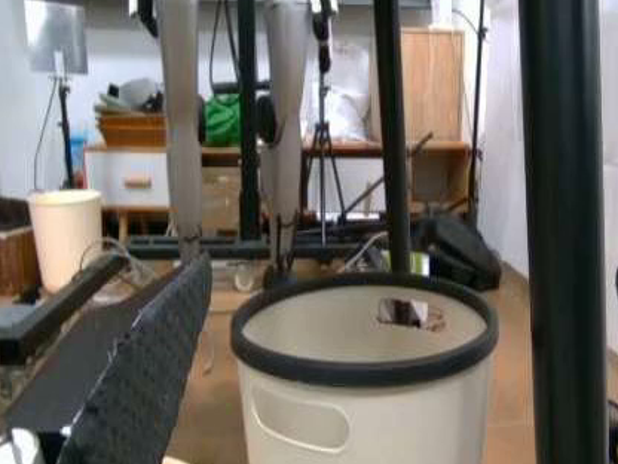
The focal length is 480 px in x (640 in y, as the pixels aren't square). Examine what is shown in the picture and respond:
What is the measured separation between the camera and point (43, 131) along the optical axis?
2614 mm

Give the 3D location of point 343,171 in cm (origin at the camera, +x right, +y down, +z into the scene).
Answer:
(17.5, -21.6, 233.1)

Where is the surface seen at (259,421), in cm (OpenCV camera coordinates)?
(-3.7, 10.7, 36.3)

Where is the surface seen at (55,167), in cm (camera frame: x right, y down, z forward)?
(-130.1, -24.7, 265.5)

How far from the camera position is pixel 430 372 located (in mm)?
317

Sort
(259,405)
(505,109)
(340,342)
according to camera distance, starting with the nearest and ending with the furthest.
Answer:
(259,405) < (340,342) < (505,109)

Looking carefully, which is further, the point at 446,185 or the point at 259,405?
the point at 446,185

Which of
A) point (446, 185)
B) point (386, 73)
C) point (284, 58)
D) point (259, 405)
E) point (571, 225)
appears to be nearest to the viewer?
point (571, 225)

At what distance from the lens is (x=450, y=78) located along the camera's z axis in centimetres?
219.0

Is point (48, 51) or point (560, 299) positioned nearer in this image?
point (560, 299)

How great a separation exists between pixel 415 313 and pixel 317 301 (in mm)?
105

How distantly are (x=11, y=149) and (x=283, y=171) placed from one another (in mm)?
2058

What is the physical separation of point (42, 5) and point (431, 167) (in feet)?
5.602

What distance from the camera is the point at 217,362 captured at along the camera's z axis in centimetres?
139.7

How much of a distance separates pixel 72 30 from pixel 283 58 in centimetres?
129.8

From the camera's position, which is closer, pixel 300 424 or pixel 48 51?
pixel 300 424

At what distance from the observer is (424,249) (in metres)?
1.887

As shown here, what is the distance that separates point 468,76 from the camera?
2.194m

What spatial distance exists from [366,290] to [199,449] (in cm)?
69.9

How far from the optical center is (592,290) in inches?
11.83

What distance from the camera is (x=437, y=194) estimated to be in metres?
2.326

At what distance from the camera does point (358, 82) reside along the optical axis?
2.496 metres

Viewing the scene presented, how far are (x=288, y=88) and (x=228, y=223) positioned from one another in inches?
41.25
